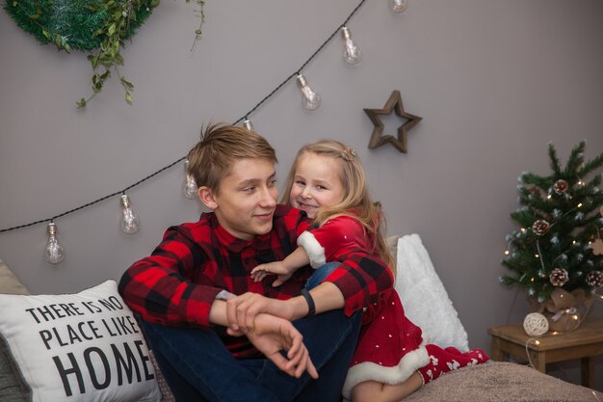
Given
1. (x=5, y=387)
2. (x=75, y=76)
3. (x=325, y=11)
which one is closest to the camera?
(x=5, y=387)

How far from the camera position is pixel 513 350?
2689mm

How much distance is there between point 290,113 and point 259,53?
27 cm

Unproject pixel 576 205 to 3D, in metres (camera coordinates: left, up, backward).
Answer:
(-1.18, -0.02, -2.64)

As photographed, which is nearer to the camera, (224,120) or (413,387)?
(413,387)

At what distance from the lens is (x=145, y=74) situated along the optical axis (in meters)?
2.25

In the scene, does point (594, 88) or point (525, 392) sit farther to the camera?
point (594, 88)

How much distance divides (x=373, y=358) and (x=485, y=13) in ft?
6.36

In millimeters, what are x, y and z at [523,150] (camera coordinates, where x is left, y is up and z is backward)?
(-1097, 247, -3039)

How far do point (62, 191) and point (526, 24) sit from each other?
2294 millimetres

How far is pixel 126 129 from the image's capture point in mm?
2232

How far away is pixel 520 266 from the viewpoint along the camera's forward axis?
2.68 meters

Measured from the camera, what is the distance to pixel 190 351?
4.38ft

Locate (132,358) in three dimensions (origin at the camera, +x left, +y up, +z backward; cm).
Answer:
(46, -43, -168)

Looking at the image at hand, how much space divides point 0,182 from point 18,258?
0.26m

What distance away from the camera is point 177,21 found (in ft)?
7.52

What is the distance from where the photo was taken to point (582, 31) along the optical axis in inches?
125

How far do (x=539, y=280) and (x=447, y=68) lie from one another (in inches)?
40.5

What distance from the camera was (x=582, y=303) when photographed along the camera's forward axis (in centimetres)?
301

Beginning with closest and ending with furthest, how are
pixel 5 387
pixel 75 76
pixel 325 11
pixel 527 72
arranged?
pixel 5 387 < pixel 75 76 < pixel 325 11 < pixel 527 72

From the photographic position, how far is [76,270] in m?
2.19

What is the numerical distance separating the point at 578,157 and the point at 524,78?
574 millimetres

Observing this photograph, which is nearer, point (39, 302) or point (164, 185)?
point (39, 302)
